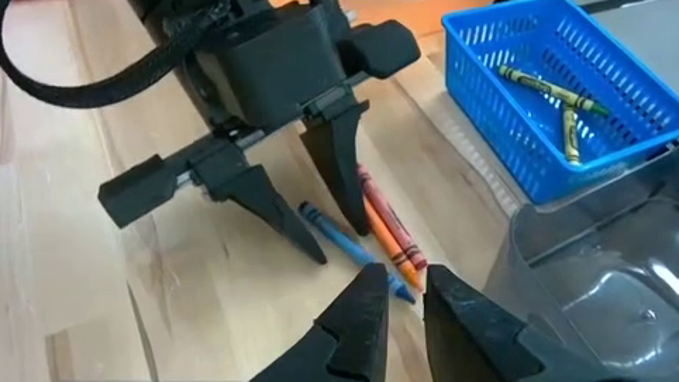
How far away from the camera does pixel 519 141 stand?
28.7cm

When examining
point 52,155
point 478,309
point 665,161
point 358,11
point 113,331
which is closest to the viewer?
point 478,309

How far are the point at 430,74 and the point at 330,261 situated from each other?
7.45 inches

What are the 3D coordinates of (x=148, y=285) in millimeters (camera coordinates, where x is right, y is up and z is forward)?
(-106, -53, 260)

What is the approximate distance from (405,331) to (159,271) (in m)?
0.142

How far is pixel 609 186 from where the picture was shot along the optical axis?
259 millimetres

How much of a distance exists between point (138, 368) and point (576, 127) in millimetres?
332

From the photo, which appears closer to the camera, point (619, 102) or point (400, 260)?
point (400, 260)

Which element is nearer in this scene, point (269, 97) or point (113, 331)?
point (269, 97)

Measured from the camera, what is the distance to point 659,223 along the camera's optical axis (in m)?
0.292

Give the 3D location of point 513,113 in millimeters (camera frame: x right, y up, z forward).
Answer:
(108, 48, 279)

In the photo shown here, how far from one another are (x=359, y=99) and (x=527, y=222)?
17.9cm

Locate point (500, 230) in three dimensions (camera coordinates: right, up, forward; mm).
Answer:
(104, -25, 289)

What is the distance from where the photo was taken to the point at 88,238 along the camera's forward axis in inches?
10.89

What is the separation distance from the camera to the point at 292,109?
21.2cm

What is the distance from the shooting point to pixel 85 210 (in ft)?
0.944

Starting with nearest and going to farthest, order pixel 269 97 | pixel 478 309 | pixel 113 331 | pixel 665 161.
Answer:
pixel 478 309, pixel 269 97, pixel 113 331, pixel 665 161

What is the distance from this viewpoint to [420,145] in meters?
0.329

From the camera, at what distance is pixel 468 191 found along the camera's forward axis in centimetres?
30.6

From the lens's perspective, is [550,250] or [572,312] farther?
[550,250]

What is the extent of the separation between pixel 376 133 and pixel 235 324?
6.49 inches

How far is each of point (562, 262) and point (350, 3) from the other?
238 mm

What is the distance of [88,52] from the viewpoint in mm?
373
